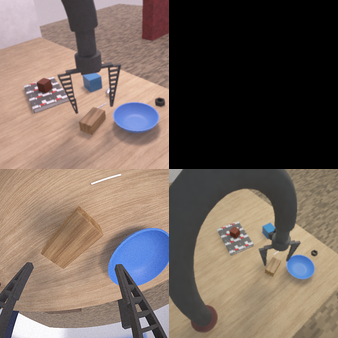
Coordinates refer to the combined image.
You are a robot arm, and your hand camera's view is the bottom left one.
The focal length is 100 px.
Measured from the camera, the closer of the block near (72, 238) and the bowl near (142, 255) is the block.
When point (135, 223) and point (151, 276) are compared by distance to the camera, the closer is point (135, 223).
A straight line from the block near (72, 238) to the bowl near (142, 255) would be 12.6 cm long.
